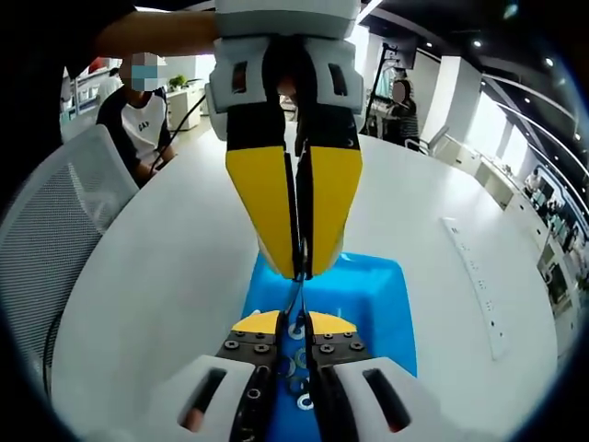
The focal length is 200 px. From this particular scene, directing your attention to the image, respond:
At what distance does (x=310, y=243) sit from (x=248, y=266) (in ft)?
0.466

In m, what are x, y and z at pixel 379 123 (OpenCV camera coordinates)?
(0.949, -1.153, 1.866)

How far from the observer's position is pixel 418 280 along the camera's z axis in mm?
205

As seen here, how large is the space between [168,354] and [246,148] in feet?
0.567

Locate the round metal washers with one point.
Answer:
(304, 401)

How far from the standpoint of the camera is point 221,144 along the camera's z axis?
42.1 centimetres

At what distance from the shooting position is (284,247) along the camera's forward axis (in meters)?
0.066

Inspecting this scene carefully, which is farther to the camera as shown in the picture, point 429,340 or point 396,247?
point 396,247

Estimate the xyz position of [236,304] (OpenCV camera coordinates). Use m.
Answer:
(-0.056, 0.073, 0.162)

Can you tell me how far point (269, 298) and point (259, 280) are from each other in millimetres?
46

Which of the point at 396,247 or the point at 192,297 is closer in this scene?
the point at 192,297

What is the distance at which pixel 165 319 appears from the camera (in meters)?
0.135

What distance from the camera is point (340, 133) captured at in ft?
0.224

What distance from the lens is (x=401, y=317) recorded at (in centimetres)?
12.4

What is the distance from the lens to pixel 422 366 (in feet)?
0.409

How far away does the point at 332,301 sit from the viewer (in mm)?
174

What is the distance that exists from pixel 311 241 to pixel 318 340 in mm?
47

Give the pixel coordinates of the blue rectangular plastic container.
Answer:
(378, 296)

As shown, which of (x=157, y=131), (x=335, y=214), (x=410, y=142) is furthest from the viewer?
(x=410, y=142)

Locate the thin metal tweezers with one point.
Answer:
(300, 286)
